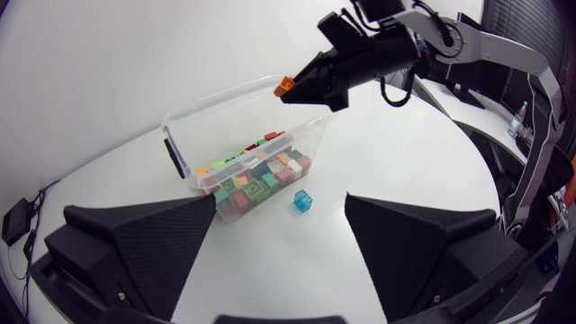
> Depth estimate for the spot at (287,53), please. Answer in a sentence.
The camera sees the spot at (287,53) at a depth of 76.4cm.
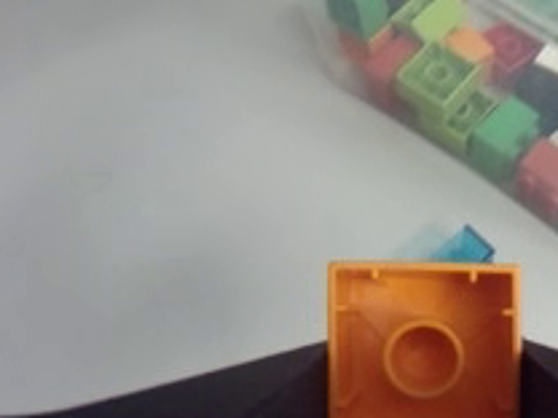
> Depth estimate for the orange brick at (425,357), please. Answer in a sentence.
The camera sees the orange brick at (425,357) at a depth of 9.0cm.
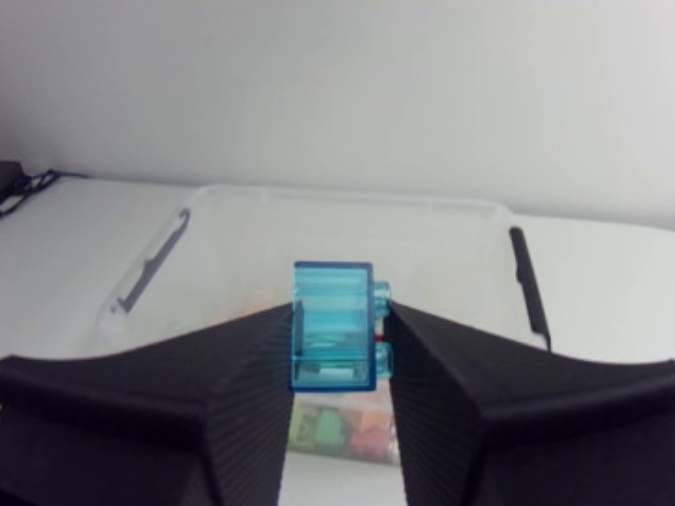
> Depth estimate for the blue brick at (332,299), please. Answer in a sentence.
The camera sees the blue brick at (332,299) at a depth of 10.4cm.
